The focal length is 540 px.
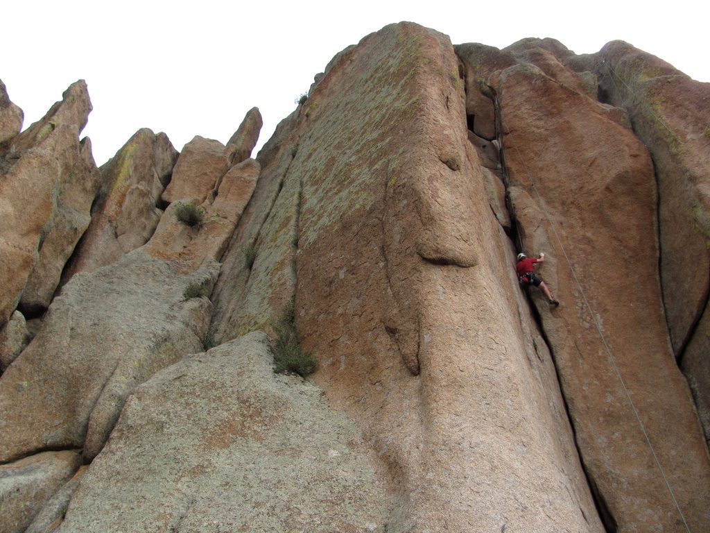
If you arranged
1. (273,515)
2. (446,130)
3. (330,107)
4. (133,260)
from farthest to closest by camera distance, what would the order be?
(330,107) > (133,260) > (446,130) > (273,515)

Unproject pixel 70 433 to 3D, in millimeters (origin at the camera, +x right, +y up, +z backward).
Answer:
(-4057, -2377, -7684)

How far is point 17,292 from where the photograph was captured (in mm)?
9070

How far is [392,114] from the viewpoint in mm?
10219

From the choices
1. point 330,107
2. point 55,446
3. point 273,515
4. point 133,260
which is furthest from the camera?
point 330,107

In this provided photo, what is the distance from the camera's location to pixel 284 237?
448 inches

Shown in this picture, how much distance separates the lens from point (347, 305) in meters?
8.17

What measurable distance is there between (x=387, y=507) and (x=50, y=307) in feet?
23.6

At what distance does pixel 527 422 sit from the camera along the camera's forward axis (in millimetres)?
6172

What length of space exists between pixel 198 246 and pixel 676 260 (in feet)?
34.3

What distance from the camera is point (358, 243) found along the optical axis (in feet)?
28.5

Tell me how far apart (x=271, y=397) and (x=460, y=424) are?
2.62 metres

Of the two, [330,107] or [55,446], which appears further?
[330,107]

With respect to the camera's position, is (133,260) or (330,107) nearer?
(133,260)

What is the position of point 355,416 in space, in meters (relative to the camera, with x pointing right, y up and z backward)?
(0.00, -1.87, -6.76)

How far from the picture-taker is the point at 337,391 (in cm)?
732

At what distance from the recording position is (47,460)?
7262mm

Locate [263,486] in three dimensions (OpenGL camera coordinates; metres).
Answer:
(-1.00, -2.39, -5.88)

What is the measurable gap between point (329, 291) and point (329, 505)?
3801 mm

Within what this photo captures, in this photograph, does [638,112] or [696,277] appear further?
[638,112]

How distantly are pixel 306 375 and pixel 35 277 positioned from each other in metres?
6.60

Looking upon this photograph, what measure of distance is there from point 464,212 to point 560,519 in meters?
4.37

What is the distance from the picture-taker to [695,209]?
9.54 meters
